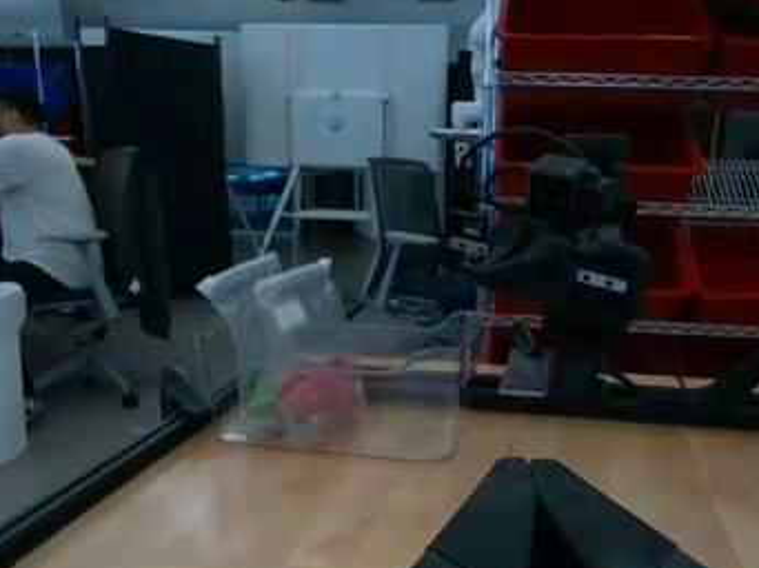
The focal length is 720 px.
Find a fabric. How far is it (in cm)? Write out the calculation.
Position in the image: (23, 163)
Edge pixels: (9, 136), (70, 286)
Size in pixels = √((70 - 9)² + (286 - 136)²) = 162 px
Actual size ≈ 58.3 cm
Depth = focal length · actual size / size in pixels = 720 · 58.3 / 162 = 259.1 cm
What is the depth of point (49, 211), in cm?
258.8
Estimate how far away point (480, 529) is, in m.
0.079
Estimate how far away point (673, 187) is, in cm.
191.9
